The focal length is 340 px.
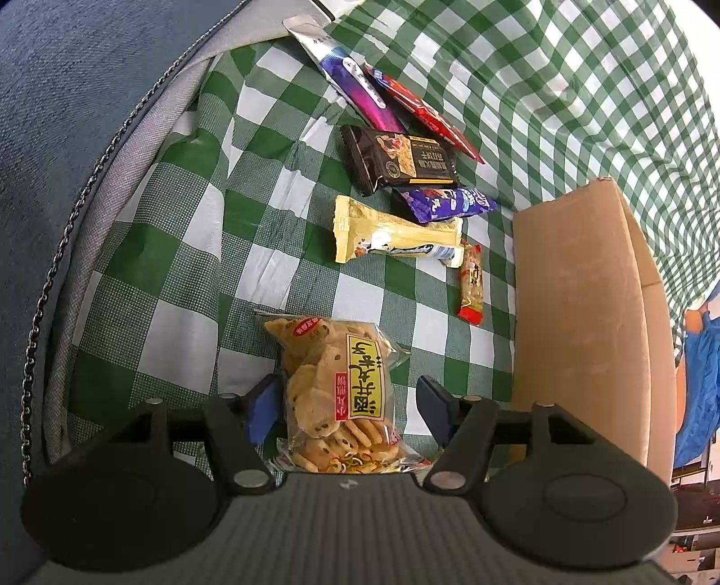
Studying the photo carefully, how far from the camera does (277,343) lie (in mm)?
171

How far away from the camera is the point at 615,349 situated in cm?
19.5

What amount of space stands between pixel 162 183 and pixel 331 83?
0.180 m

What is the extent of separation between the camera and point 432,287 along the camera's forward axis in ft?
0.798

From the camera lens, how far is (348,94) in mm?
237

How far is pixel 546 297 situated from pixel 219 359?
0.273 metres

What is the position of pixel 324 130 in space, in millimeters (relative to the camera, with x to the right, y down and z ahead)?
(-19, -124, 222)

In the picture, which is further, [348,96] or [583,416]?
[348,96]

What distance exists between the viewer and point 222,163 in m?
0.151

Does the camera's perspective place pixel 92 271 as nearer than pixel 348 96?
Yes

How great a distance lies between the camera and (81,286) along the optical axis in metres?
0.106

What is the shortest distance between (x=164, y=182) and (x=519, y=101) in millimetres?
510

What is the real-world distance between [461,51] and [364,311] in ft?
1.342

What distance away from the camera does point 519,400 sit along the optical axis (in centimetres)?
26.0

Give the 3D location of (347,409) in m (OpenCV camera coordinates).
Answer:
(-0.001, 0.043, 0.130)

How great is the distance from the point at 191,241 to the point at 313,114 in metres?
0.148

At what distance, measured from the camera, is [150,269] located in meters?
0.120

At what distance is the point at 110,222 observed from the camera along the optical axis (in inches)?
4.67

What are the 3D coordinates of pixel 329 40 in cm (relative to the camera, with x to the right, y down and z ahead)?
(-1.8, -21.6, 21.6)

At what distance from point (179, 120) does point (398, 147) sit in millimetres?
156

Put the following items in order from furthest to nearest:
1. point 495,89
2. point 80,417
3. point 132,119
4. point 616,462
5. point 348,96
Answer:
point 495,89 > point 348,96 > point 132,119 > point 80,417 > point 616,462

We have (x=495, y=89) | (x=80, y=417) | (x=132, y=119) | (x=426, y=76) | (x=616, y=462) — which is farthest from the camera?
(x=495, y=89)
